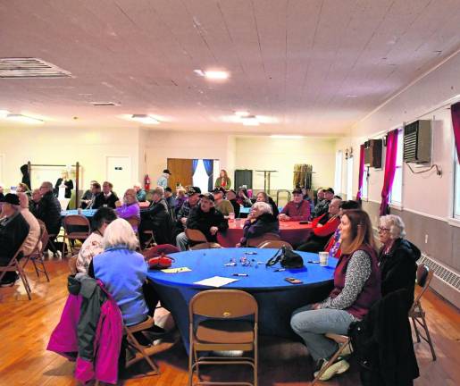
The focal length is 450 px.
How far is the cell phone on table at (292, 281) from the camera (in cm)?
341.0
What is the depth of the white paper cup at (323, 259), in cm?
403.1
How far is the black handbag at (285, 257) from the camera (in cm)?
386.4
